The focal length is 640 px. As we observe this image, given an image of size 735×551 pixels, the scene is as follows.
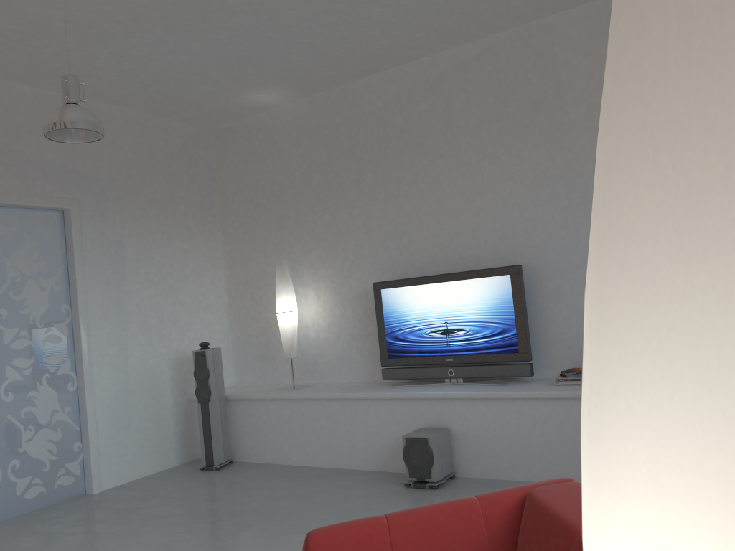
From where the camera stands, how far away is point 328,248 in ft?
20.5

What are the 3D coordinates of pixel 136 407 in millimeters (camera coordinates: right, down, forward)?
(-2140, 1222, 5904)

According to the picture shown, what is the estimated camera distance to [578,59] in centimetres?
491

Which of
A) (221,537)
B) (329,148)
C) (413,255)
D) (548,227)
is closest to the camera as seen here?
(221,537)

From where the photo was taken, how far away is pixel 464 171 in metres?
5.44

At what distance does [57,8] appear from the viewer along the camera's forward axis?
163 inches

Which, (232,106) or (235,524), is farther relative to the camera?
(232,106)

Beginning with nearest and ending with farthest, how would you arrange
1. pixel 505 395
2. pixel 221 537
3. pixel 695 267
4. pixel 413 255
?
pixel 695 267 → pixel 221 537 → pixel 505 395 → pixel 413 255

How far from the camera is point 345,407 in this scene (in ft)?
17.8

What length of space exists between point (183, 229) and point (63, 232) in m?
1.27

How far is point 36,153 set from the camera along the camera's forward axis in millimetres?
5365

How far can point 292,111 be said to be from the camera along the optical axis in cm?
646

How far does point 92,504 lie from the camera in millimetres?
5118

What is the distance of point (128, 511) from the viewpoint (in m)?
4.83

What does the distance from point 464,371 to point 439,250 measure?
1087 mm

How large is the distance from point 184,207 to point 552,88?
12.5 feet

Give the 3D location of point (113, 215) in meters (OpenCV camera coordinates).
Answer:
(-2.36, -0.56, 5.92)

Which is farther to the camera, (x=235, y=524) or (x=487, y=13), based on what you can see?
(x=487, y=13)

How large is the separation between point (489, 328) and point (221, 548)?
2546 millimetres

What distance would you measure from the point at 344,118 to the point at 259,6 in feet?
6.02

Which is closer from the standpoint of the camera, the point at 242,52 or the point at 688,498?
the point at 688,498

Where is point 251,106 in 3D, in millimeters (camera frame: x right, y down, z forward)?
(-1180, -1720, 6477)

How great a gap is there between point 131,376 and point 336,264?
7.14ft
